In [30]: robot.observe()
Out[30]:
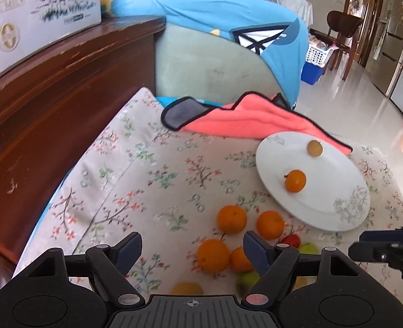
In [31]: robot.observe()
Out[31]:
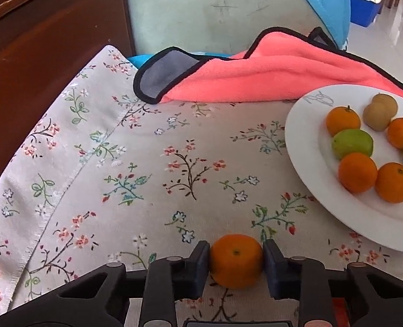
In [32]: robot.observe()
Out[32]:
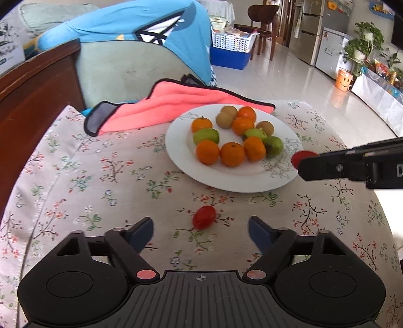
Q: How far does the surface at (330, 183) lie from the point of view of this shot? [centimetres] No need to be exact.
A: 23 cm.
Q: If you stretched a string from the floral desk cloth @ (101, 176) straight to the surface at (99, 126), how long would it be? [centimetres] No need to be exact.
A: 11 cm.
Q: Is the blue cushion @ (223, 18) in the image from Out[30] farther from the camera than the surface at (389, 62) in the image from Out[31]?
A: No.
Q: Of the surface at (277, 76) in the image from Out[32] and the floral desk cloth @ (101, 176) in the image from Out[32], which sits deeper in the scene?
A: The surface at (277, 76) in the image from Out[32].
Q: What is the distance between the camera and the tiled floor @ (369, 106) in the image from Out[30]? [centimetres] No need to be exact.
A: 160 cm.
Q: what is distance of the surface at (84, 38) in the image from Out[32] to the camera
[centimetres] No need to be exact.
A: 27 cm.
